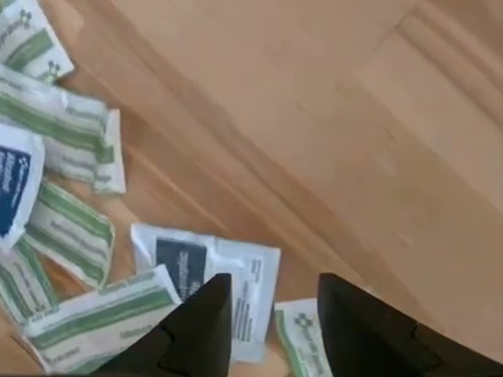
- Trimming the picture strip by strip from its top, does the green-and-white strip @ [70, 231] survive longer than the white antiseptic packet @ [97, 323]?
(A) yes
(B) no
- B
- Scanning the photo from its left edge to its right, does the centre come after or before the green-and-white strip?
(A) after
(B) before
- A
- Taking the gripper as zero, is the green-and-white strip's sideways error toward the camera's left or right?
(A) left
(B) right
- A
- Would a small move of the gripper to the camera's left take it farther from the white antiseptic packet @ [97, 323]?
(A) yes
(B) no
- B
- Suppose I mirror this picture across its horizontal axis. Would the white antiseptic packet @ [97, 323] then appear on the left or right?
(A) left
(B) right
- A
